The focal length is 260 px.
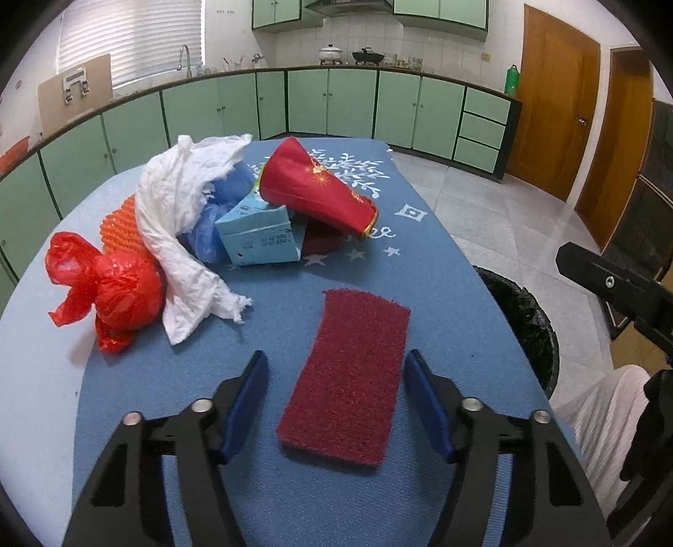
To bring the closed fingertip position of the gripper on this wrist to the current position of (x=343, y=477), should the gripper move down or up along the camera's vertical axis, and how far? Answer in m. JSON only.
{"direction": "down", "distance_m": 0.045}

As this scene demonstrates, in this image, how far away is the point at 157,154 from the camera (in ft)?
3.89

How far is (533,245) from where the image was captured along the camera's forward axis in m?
1.10

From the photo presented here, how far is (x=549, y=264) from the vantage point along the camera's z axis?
0.99 m

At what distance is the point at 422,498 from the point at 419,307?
0.350 ft

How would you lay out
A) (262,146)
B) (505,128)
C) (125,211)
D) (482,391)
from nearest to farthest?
(482,391) → (125,211) → (262,146) → (505,128)

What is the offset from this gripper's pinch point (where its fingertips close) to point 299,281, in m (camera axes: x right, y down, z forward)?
(-0.023, -0.038, 0.030)

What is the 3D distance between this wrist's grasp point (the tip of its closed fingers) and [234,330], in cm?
5.7

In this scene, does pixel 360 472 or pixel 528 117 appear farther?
pixel 528 117

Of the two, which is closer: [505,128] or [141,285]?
[141,285]

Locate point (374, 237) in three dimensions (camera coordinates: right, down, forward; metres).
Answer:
(0.029, -0.038, 0.196)

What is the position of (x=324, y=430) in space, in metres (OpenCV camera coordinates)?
(-0.005, 0.057, 0.091)

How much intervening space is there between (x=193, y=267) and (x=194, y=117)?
1862 millimetres

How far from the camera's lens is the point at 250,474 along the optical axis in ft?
0.27

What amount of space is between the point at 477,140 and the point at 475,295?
6.819 ft

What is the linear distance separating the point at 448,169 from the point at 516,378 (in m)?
2.04

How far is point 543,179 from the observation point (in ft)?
5.85

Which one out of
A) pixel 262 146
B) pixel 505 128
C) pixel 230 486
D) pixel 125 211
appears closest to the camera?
pixel 230 486

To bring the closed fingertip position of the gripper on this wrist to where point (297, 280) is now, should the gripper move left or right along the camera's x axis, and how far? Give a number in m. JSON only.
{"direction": "left", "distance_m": 0.025}

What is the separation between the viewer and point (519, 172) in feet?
6.20

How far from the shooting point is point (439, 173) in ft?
5.48

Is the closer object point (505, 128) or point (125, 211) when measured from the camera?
point (125, 211)

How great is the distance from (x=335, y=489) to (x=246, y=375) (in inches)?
2.42

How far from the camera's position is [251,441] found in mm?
94

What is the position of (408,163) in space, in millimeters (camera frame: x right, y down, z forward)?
(542, -934, 1754)

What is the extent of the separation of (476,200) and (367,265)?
1595 millimetres

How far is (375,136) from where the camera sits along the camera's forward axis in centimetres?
195.3
